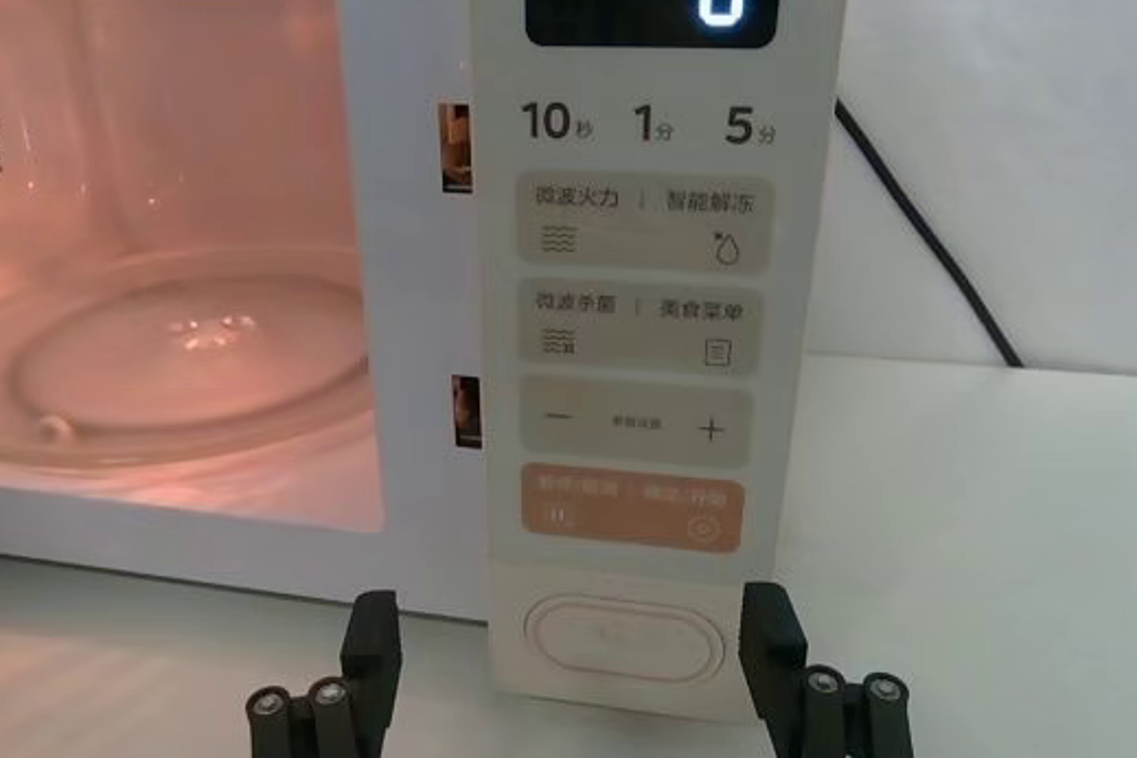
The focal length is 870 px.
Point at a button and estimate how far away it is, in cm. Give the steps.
Pixel: (586, 634)
Opposite edges: (525, 625), (723, 652)
Size in the image = √((723 - 525)² + (652 - 625)²) = 200 px
Real size ≈ 5.6 cm
Distance from the camera = focal length × real size / size in the image = 870 × 5.6 / 200 = 24.4 cm
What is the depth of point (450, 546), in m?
0.28
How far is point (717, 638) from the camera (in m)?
0.24
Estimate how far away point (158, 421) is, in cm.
34.3
